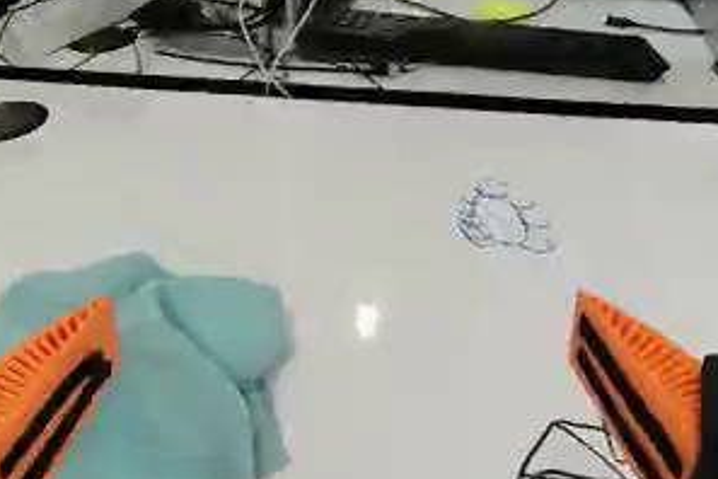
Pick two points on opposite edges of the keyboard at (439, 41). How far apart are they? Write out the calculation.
Physical size ≈ 42.4 cm
Endpoints: (306, 30), (662, 60)
Apparent size = √((662 − 306)² + (60 − 30)²) = 357 px
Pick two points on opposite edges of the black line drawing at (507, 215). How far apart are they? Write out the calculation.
Physical size ≈ 6.9 cm
Endpoints: (457, 211), (542, 219)
Apparent size = √((542 − 457)² + (219 − 211)²) = 85 px
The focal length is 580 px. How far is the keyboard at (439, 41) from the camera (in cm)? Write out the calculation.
Distance from the camera = focal length × physical size / apparent size = 580 × 42.4 / 357 = 68.9 cm
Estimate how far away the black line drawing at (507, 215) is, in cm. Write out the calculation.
Distance from the camera = focal length × physical size / apparent size = 580 × 6.9 / 85 = 47.1 cm
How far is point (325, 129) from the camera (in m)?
0.598
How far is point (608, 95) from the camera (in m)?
0.649
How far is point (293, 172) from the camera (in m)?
0.535
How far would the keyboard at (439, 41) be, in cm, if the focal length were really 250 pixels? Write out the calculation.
Distance from the camera = focal length × physical size / apparent size = 250 × 42.4 / 357 = 29.7 cm
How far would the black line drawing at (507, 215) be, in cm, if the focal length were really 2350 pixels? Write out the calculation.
Distance from the camera = focal length × physical size / apparent size = 2350 × 6.9 / 85 = 190.8 cm
